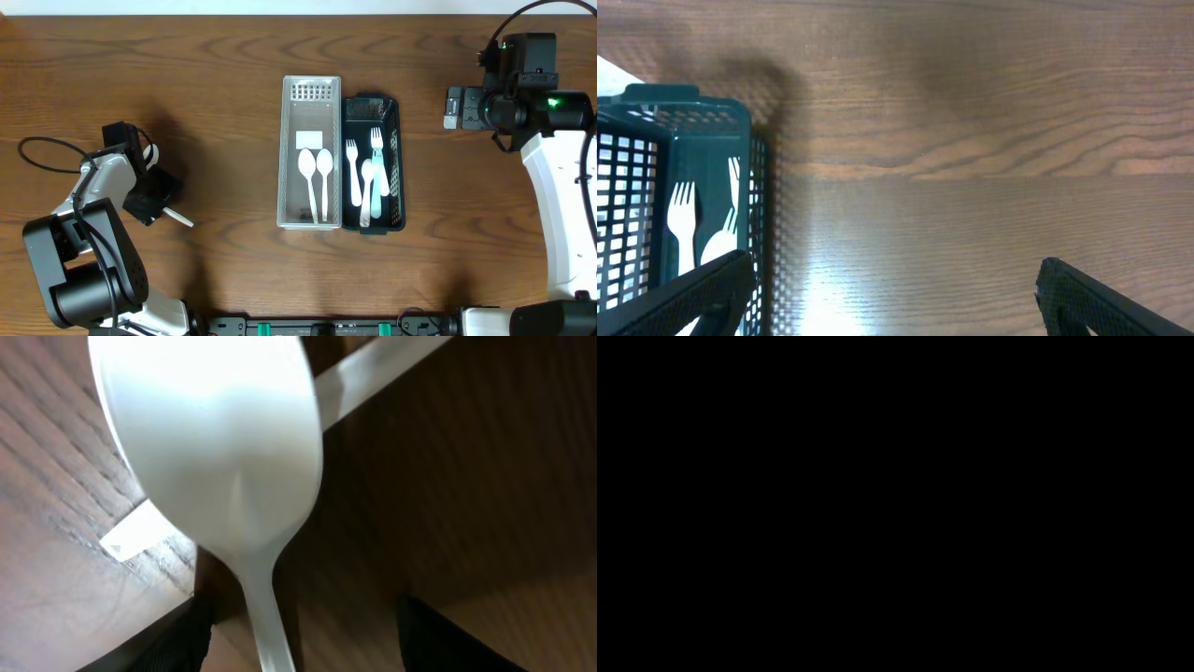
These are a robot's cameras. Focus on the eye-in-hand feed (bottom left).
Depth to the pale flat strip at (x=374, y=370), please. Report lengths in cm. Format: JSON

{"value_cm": 6.3}

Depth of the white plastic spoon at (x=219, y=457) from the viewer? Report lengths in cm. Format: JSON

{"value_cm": 6.1}

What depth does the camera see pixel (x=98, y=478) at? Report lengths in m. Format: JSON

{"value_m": 0.075}

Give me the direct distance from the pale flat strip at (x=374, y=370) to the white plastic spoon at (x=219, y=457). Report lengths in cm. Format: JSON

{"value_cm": 3.7}

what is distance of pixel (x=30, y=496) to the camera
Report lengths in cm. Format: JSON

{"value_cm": 7.6}

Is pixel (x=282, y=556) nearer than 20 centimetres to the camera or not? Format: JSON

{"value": true}

